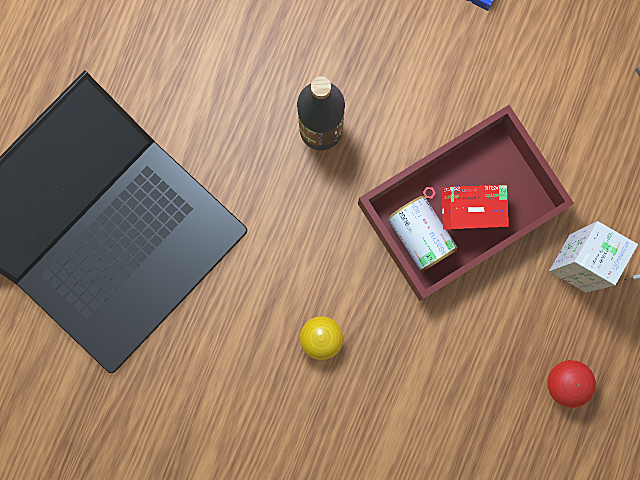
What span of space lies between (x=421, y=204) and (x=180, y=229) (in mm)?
417

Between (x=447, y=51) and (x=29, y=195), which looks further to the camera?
(x=447, y=51)

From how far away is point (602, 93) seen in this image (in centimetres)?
187.7

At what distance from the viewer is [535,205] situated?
1.852 metres

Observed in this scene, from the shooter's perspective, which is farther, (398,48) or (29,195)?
(398,48)

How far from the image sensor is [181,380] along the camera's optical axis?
1.824m

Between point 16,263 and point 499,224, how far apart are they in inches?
32.23

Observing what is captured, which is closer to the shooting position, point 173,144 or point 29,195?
point 29,195

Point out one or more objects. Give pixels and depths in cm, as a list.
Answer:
- box (593, 257): 165.4 cm
- can (422, 233): 177.3 cm

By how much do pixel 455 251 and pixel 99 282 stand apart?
0.617 m

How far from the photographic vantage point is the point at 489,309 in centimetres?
183.6

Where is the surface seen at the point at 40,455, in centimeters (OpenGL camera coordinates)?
(-47.6, -36.7, -181.1)

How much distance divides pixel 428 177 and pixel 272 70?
1.097ft

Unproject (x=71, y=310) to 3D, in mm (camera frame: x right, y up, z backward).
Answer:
(-427, -121, -1825)

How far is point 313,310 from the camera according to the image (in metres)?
1.837

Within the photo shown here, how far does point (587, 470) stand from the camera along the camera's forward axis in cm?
180.7

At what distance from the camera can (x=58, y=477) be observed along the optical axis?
1.807 m

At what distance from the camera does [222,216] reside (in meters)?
1.842
